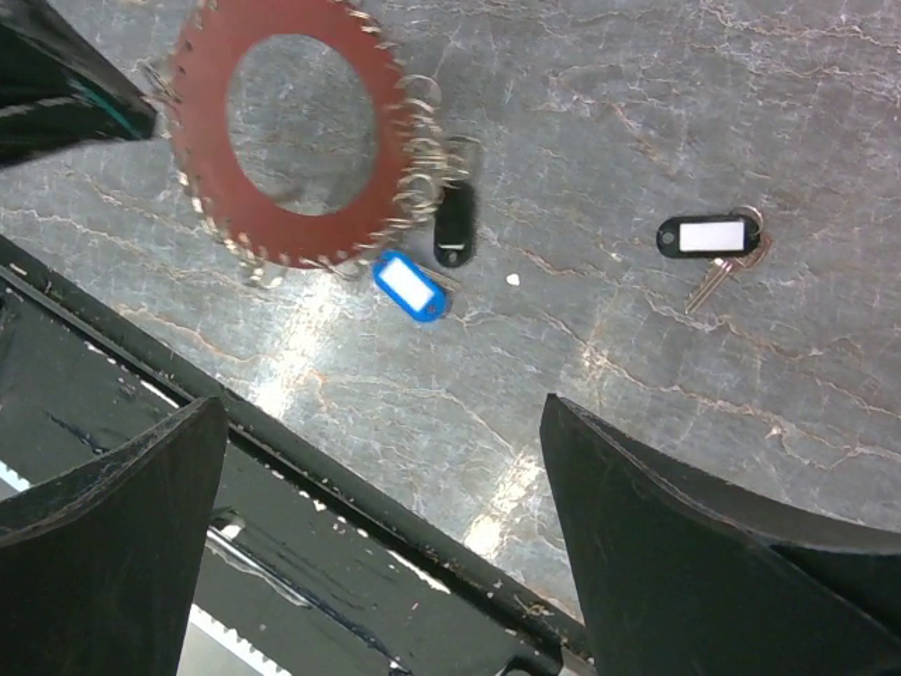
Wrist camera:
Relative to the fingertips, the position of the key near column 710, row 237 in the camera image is higher.
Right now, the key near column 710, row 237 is 24 cm from the gripper tips.
